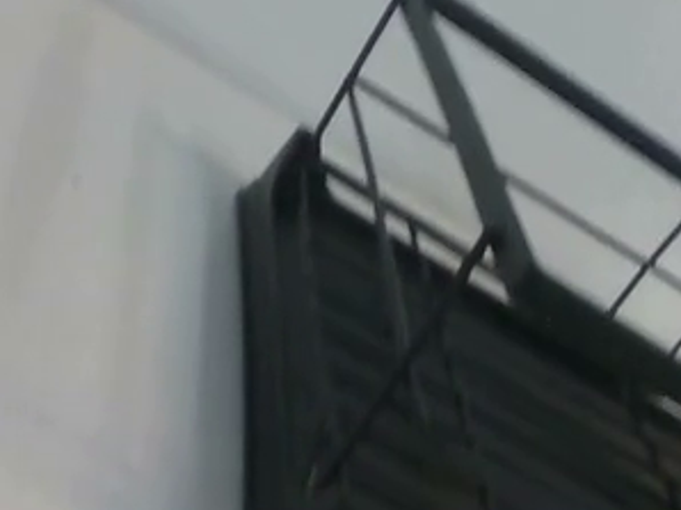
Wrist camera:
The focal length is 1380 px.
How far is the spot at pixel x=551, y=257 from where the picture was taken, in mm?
854
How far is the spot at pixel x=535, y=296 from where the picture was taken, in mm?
386
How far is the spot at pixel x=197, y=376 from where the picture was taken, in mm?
530
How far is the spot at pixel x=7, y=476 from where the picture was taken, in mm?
414
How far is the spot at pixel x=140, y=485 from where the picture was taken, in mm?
449
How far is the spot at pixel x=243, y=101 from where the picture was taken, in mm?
826
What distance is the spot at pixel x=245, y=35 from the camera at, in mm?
788
